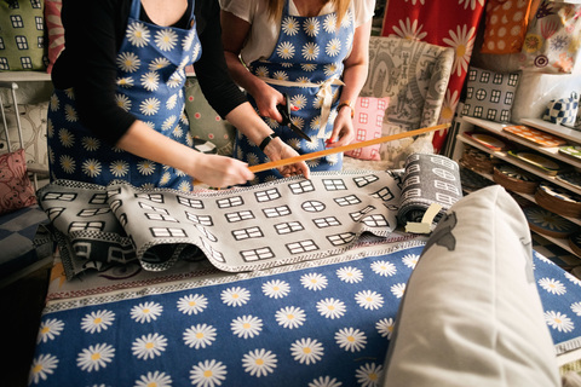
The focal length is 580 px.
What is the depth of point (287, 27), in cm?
169.4
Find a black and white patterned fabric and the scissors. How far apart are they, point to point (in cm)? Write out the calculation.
Black and white patterned fabric: at (219, 221), depth ≈ 147.9 cm
Scissors: at (287, 117), depth ≈ 176.6 cm
Difference in the image plane ≈ 34.7 cm
Depth difference = 176.6 - 147.9 = 28.7 cm
Total distance = sqrt(difference in the image plane^2 + depth difference^2) = sqrt(34.7^2 + 28.7^2) = 45.0 cm
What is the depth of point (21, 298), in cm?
240.2
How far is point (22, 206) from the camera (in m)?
2.514
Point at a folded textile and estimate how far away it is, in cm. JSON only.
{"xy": [429, 186], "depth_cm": 155.4}
